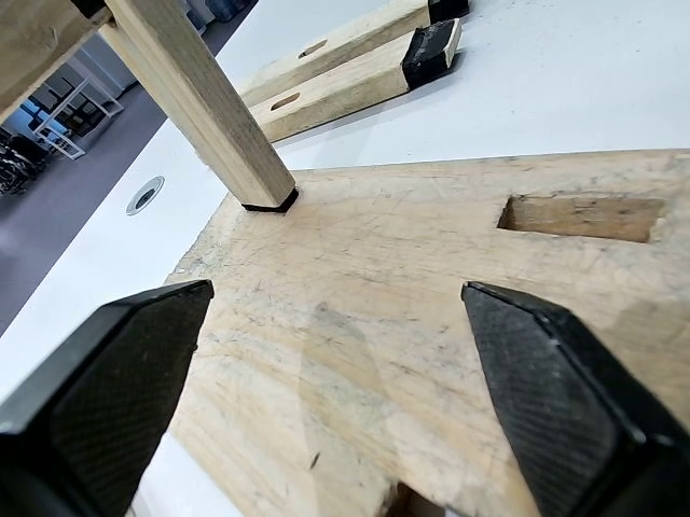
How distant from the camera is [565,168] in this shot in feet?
0.37

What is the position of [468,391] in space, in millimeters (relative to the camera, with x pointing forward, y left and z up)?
(90, -34, -32)

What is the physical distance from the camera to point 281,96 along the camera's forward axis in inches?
10.75

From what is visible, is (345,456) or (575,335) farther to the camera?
(345,456)

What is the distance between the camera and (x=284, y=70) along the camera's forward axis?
29.6cm

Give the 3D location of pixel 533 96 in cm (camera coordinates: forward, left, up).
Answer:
(16.3, -9.3, 9.0)

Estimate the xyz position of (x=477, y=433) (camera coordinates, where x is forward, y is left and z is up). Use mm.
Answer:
(84, -34, -41)

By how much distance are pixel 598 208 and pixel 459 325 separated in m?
0.06

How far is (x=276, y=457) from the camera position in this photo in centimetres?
10.6

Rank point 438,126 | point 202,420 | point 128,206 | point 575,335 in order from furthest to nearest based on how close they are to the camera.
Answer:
point 128,206 > point 438,126 > point 202,420 > point 575,335

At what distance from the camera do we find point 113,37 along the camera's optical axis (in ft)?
0.46

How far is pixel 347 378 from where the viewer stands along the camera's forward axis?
109 millimetres

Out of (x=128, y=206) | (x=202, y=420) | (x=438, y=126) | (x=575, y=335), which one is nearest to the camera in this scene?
(x=575, y=335)

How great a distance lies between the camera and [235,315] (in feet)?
0.50

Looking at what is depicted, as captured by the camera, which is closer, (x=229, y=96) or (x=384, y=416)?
(x=384, y=416)

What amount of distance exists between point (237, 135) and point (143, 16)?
2.13 inches

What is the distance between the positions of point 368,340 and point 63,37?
164 mm

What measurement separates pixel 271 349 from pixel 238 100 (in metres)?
0.12

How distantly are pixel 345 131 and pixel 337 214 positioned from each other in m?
0.10

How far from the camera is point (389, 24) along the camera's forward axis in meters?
0.25

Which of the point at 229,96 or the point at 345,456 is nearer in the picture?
the point at 345,456

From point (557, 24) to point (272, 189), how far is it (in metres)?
0.19

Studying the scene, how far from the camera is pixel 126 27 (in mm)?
132
